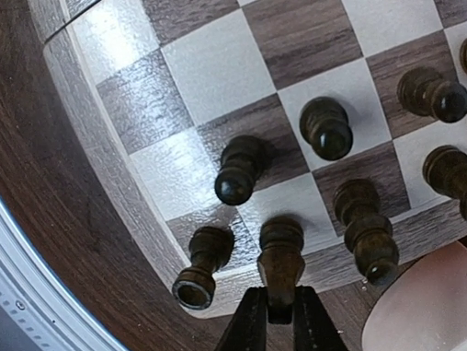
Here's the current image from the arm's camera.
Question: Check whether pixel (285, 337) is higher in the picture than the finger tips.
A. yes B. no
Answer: B

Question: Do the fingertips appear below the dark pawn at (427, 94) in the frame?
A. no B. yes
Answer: B

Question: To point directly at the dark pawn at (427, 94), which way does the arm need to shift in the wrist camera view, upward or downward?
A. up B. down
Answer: A

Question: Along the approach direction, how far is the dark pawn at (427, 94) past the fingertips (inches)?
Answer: 0.5 inches

